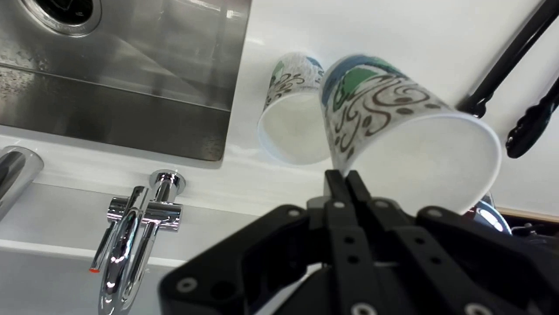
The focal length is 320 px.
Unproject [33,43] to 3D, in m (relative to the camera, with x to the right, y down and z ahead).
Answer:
(-0.414, -0.193, 0.535)

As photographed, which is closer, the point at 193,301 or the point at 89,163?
the point at 193,301

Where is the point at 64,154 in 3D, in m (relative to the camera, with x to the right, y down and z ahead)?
(-0.315, -0.007, 0.464)

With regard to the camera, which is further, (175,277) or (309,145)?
(309,145)

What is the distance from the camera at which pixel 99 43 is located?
537 millimetres

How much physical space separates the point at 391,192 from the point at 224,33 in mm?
428

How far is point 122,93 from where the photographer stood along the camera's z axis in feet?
1.915

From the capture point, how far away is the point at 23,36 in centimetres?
52.8

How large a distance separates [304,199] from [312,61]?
26.2 centimetres

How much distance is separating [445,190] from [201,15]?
459 mm

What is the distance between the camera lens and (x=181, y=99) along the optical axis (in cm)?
60.2

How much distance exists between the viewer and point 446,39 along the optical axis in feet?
1.180

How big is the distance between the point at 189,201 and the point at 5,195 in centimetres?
23.8

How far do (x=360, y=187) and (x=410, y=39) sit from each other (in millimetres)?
281

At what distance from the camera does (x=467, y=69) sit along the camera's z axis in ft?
1.258

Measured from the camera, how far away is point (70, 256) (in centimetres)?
44.8

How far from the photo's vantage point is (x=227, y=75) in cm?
57.7

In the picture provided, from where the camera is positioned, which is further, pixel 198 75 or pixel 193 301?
pixel 198 75

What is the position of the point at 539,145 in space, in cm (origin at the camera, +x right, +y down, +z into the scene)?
(37.1, -2.0, 46.2)

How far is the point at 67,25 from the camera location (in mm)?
520

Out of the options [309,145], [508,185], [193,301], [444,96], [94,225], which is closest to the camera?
[193,301]

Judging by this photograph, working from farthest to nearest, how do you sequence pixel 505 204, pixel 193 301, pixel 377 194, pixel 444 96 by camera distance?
pixel 505 204 → pixel 444 96 → pixel 377 194 → pixel 193 301

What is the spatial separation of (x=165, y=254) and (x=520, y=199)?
0.587m
